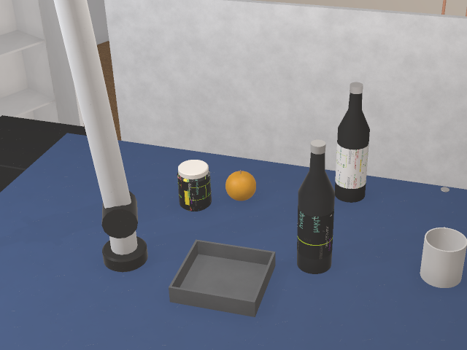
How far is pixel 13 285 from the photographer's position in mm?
1575

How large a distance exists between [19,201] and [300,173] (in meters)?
0.733

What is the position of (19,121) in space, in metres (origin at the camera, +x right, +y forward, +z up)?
(-0.835, 2.850, 0.209)

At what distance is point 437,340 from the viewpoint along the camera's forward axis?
1394mm

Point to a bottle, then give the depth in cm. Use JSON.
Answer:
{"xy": [352, 150], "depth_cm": 173.8}

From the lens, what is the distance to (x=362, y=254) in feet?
5.350

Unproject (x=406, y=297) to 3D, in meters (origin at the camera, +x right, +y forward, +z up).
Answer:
(0.356, 1.503, -0.253)

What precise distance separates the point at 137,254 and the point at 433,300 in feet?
2.075

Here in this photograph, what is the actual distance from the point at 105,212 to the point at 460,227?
0.818 m

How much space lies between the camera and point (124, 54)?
2.382 m

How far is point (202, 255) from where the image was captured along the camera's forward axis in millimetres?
1641

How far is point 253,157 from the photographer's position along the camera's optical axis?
242.1 centimetres

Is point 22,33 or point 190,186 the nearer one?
point 190,186

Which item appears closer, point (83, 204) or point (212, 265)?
point (212, 265)

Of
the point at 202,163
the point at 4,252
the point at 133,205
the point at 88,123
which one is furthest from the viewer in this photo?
the point at 202,163

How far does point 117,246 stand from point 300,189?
421 mm

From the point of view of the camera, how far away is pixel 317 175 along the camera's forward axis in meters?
1.474

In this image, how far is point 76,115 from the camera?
9.819 ft
